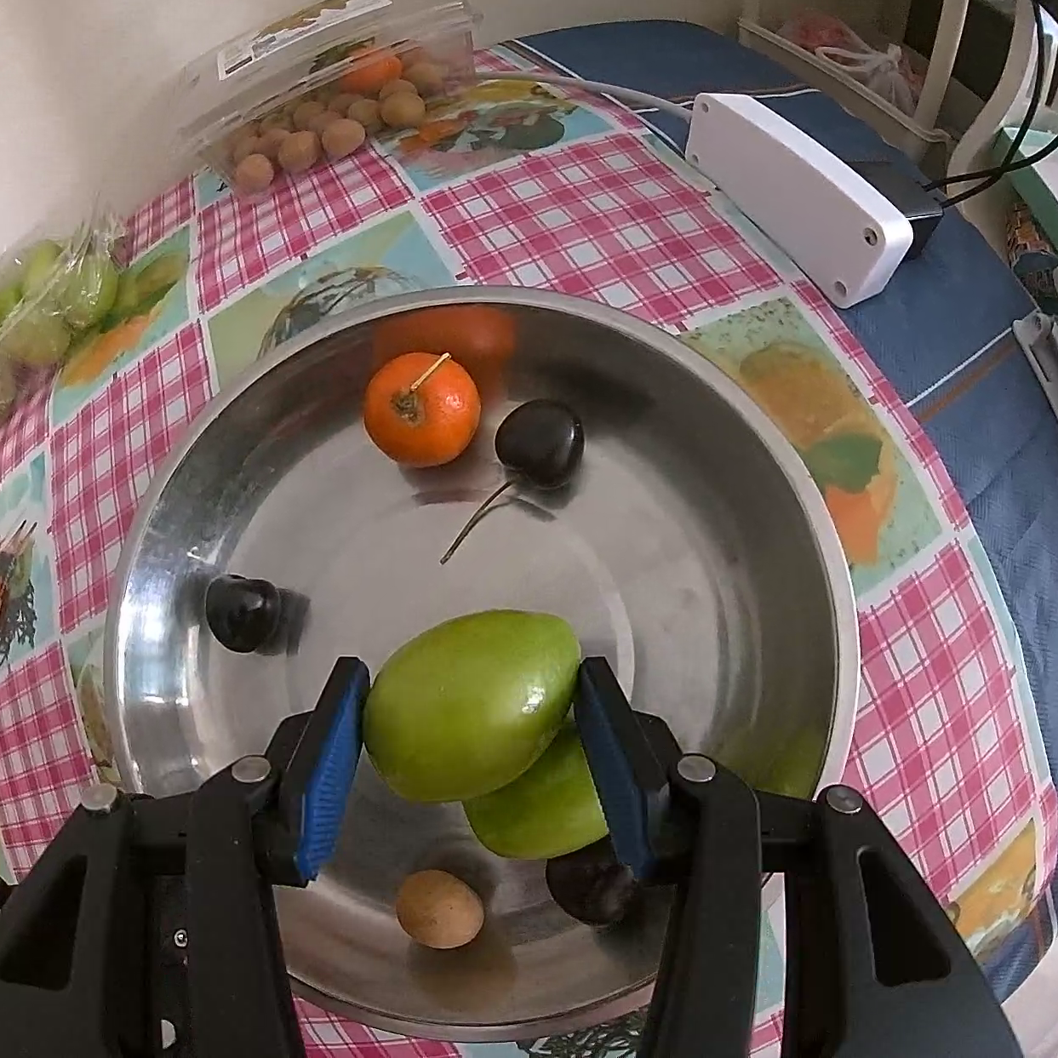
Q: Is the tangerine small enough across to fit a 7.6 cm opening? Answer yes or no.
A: yes
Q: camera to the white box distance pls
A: 15.0 cm
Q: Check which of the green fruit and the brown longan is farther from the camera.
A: the brown longan
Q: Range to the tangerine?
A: 15.2 cm
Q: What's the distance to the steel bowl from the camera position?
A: 13.0 cm
